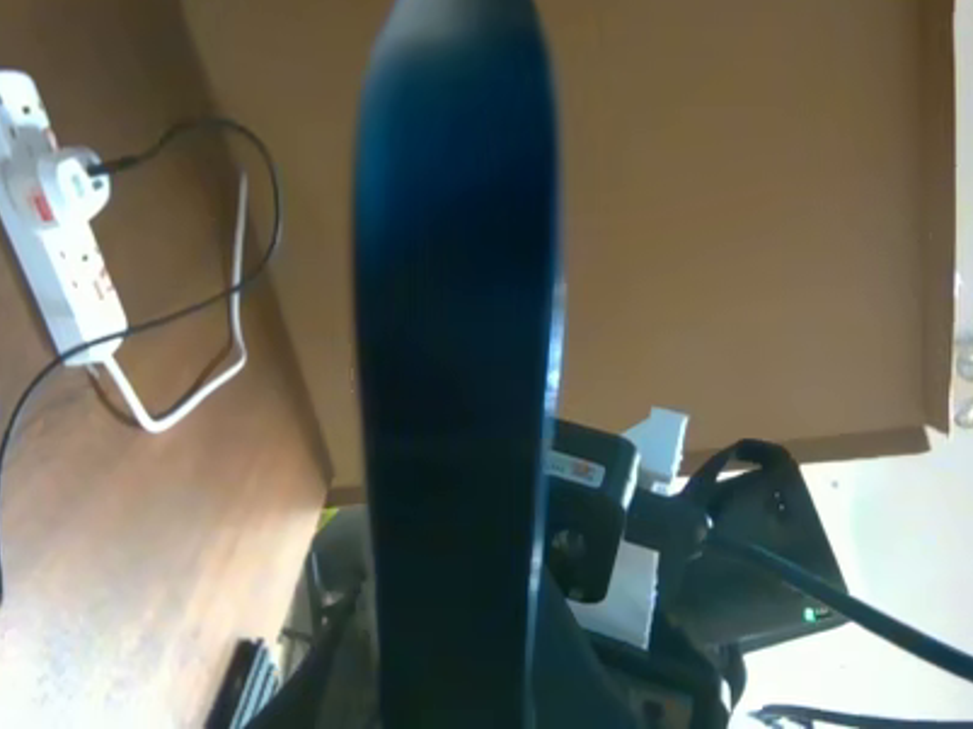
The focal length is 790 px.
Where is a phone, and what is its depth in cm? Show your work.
Location: (453, 294)
Opposite edges: (357, 318), (557, 318)
Size in the image = 557 - 357 = 200 px
Actual size ≈ 1.3 cm
Depth = focal length * actual size / size in the image = 790 * 1.3 / 200 = 5.1 cm
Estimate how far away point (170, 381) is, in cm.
70.6
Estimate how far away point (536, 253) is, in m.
0.051
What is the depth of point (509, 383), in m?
0.053
